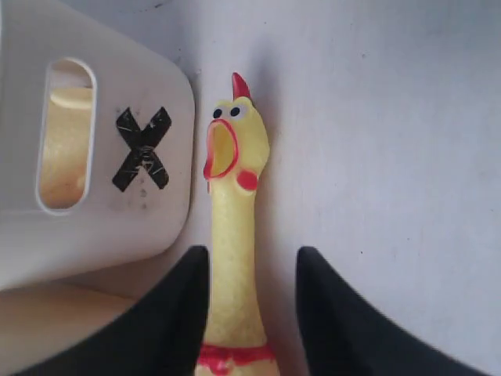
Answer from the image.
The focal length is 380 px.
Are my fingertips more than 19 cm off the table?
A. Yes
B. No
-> B
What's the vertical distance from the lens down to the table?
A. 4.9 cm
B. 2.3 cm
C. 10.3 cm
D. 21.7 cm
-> D
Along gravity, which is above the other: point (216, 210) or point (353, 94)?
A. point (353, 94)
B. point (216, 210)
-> B
